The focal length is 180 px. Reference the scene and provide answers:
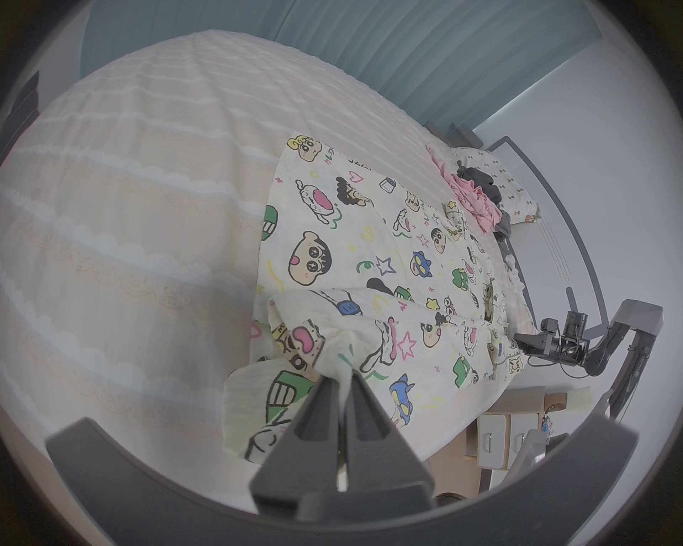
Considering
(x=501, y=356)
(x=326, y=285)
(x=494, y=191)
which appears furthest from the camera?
(x=494, y=191)

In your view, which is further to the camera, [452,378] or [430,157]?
[430,157]

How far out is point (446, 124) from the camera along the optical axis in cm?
123.3

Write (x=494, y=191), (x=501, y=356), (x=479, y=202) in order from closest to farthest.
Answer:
(x=501, y=356)
(x=479, y=202)
(x=494, y=191)

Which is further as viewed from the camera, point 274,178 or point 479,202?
point 479,202

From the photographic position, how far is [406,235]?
9.74 inches

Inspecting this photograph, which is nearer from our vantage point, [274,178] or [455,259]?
[274,178]

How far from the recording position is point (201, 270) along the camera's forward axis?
0.111 metres

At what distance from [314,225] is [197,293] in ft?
0.385

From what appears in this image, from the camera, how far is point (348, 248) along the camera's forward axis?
0.186 m

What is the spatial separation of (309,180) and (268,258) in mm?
115

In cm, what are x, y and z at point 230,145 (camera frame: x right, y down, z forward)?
(-12.0, -14.0, 15.7)

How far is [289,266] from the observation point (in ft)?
0.465

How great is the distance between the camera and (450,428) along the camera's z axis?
0.178 meters

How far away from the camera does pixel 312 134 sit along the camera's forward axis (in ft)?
0.792

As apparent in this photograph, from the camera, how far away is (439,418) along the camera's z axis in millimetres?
170

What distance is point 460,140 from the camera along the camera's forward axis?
1187 mm

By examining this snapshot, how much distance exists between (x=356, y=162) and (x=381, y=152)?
0.150 meters

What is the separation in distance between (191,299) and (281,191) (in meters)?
0.126

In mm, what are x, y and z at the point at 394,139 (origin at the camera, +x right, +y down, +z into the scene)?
(157, -391, 455)

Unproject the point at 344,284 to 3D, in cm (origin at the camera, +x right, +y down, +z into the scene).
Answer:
(0.4, 1.0, 16.5)

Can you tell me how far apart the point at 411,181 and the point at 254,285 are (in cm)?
38.7

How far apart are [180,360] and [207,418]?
4.0cm
